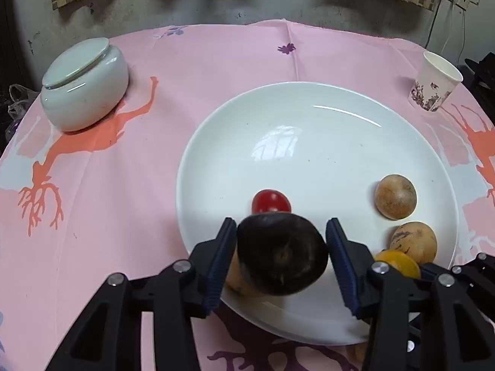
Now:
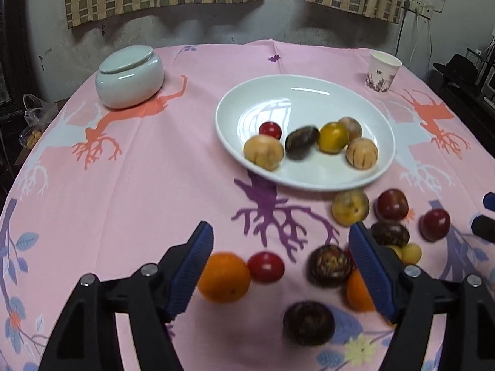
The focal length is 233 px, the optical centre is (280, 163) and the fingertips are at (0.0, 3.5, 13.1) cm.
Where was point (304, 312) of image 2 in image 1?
out of view
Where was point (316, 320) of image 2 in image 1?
out of view
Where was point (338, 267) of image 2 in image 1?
out of view
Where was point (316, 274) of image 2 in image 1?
out of view
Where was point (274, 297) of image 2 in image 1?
out of view
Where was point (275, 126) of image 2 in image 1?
[279, 201]
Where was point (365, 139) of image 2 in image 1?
[424, 227]
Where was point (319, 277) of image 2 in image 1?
out of view
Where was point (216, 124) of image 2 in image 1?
[177, 188]
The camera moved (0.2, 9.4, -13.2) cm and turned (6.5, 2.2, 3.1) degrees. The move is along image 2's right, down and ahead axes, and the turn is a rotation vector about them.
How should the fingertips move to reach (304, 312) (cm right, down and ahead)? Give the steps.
Same point in image 1: out of view, so can't triangulate
Estimated depth ≈ 15.8 cm
Right of the camera ≈ 2.0 cm
Down from the camera ≈ 12.0 cm
From the fingertips = (right, down, depth) - fingertips = (2.0, 12.0, 15.8) - (0.0, 3.5, 13.1) = (2.0, 8.5, 2.7) cm
If I closed now, would that point be between the fingertips? no
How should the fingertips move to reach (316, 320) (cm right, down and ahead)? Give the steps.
Same point in image 1: out of view, so can't triangulate
Estimated depth ≈ 15.3 cm
Right of the camera ≈ 2.9 cm
Down from the camera ≈ 12.6 cm
From the fingertips = (right, down, depth) - fingertips = (2.9, 12.6, 15.3) - (0.0, 3.5, 13.1) = (2.9, 9.1, 2.2) cm
If I closed now, would that point be between the fingertips? no
